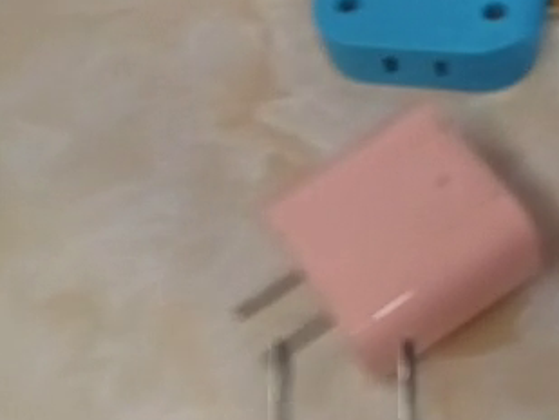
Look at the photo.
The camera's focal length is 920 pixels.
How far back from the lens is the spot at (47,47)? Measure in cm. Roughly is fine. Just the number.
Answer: 27
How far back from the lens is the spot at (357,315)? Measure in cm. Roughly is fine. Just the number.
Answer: 17
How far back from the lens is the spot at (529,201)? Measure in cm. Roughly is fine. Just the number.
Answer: 20
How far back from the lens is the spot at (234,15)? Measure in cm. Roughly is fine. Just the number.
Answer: 25
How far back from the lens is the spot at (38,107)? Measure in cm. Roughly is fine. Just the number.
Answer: 25
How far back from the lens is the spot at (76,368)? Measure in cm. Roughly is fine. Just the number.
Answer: 21
